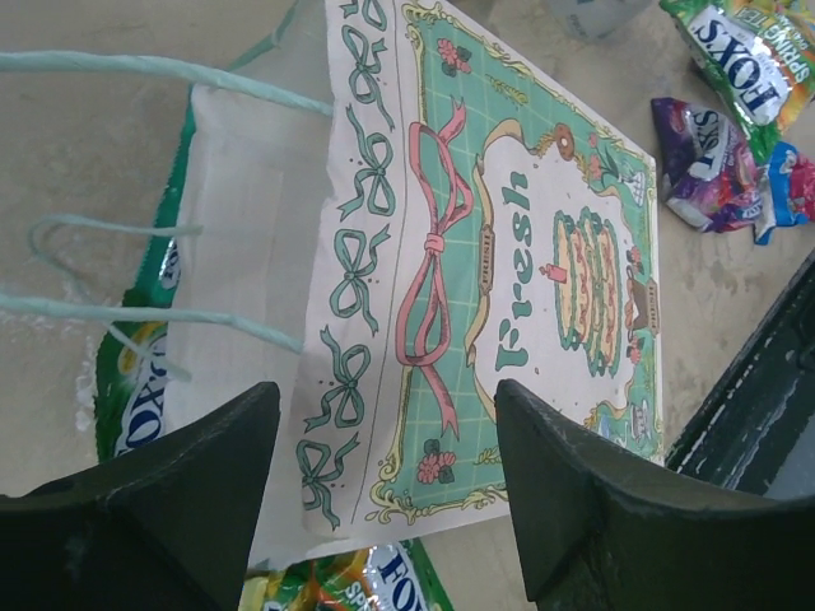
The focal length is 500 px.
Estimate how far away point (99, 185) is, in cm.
29.0
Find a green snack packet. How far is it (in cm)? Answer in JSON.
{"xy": [751, 47], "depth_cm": 34.4}
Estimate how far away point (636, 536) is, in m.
0.057
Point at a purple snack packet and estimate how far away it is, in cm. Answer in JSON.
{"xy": [711, 177], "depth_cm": 44.4}
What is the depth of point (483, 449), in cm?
19.4
